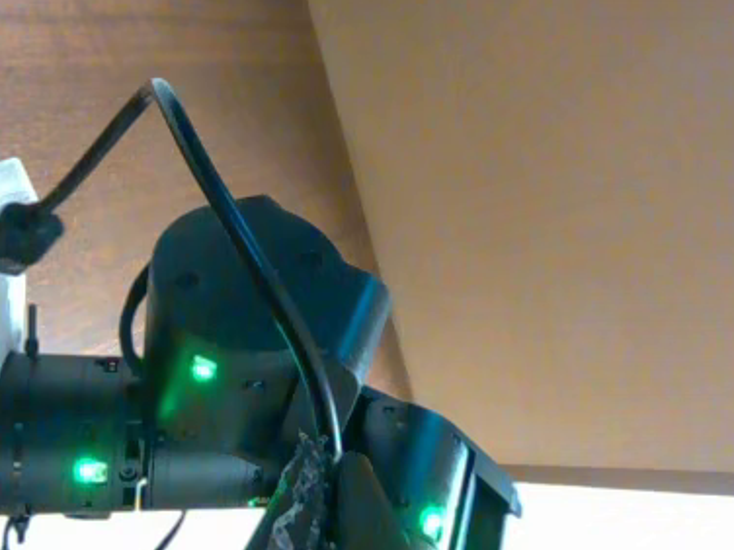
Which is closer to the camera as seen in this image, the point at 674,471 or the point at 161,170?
the point at 161,170

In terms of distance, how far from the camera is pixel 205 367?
0.166 meters

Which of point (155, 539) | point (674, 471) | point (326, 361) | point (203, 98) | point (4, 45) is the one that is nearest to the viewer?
point (326, 361)

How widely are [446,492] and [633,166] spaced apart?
2.278 ft

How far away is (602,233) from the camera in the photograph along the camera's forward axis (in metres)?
0.850

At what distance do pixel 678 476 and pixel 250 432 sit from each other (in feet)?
2.829

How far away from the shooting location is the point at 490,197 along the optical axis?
35.66 inches

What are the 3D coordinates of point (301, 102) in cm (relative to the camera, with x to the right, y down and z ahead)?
(-9.4, -24.5, 89.2)

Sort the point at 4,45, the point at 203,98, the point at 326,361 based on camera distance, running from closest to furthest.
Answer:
the point at 326,361
the point at 4,45
the point at 203,98

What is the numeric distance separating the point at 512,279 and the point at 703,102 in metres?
0.329

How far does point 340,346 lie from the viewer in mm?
168

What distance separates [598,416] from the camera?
3.021ft

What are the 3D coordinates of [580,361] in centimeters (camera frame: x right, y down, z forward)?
(30.2, 12.3, 91.1)

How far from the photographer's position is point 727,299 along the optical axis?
2.632 feet

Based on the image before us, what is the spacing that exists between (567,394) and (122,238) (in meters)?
0.659

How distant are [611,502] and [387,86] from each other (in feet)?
2.257

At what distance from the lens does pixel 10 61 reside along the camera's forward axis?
0.509m

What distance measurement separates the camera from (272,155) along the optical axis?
0.812 meters

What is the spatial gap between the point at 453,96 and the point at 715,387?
518 millimetres

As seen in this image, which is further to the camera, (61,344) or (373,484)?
(61,344)

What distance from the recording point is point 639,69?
78.0 centimetres

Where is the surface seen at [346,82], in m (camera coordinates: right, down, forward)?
(-0.032, -0.292, 0.958)

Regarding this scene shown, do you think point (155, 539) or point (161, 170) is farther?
point (161, 170)
